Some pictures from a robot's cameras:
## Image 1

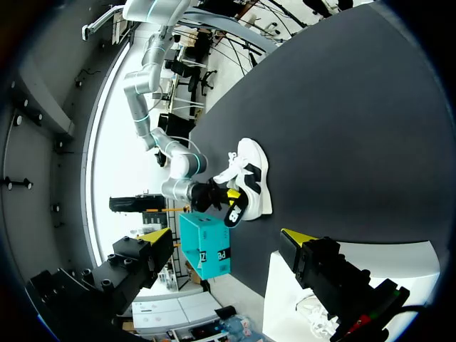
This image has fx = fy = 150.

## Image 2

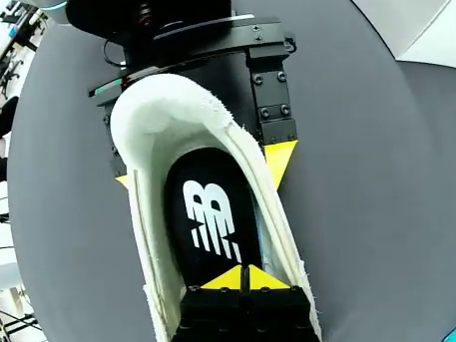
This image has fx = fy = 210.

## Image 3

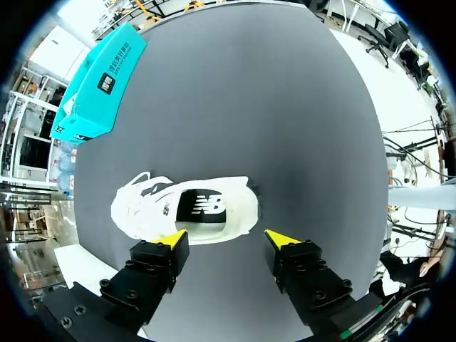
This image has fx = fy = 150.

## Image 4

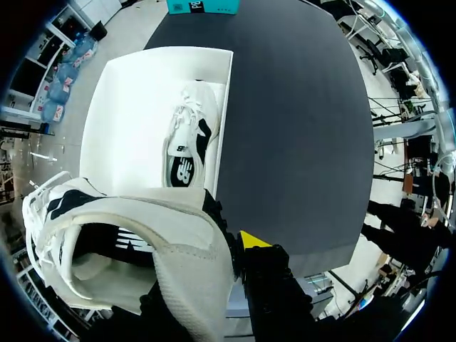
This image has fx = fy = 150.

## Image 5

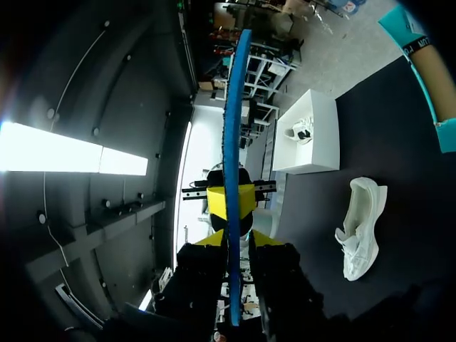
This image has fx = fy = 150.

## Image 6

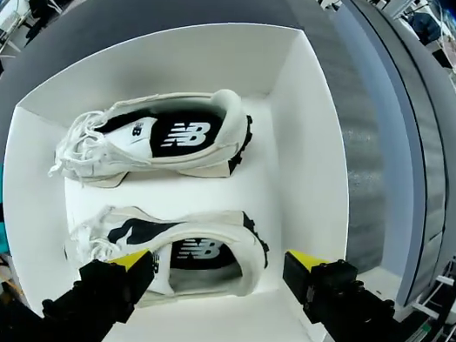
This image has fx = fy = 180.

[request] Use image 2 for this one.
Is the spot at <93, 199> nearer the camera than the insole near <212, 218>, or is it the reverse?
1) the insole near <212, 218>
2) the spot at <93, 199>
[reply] 1
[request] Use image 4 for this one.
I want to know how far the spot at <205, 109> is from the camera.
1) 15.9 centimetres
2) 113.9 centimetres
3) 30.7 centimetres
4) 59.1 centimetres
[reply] 3
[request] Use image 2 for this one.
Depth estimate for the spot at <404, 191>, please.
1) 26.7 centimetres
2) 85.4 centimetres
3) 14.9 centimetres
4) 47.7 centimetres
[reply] 3
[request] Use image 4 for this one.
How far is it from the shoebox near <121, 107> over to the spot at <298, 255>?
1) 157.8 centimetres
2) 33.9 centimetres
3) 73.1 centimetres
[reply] 3
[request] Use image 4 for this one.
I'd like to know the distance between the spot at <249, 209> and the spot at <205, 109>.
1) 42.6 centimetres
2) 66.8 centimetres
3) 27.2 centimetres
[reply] 3
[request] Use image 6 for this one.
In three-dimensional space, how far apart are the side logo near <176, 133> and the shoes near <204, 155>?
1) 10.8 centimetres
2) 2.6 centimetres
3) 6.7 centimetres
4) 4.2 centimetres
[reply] 3
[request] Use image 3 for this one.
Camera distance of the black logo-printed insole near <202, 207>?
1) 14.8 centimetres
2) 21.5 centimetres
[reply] 2
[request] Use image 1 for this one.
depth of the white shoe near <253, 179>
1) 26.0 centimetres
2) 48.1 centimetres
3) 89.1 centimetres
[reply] 2
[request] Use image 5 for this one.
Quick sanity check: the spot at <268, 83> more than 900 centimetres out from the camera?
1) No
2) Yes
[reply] 1
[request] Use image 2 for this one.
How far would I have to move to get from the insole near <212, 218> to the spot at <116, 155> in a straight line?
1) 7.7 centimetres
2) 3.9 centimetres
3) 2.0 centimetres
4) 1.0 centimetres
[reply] 1
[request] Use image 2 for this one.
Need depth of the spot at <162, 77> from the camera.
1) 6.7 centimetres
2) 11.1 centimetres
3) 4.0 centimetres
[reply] 1
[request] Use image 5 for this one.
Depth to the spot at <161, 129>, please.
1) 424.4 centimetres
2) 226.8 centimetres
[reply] 1
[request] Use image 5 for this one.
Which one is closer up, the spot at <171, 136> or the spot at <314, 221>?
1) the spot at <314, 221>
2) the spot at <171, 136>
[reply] 1
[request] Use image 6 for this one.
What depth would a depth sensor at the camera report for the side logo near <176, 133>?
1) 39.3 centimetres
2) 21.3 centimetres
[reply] 2
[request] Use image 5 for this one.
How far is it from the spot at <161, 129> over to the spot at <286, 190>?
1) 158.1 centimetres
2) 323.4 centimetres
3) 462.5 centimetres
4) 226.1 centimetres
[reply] 3
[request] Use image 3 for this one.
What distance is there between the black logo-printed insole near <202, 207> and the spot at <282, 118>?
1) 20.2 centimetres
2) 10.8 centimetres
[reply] 1
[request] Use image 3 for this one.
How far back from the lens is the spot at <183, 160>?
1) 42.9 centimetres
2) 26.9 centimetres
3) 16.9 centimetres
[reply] 2
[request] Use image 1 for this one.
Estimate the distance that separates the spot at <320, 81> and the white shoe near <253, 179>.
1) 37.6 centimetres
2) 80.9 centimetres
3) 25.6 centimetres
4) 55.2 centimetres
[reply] 1
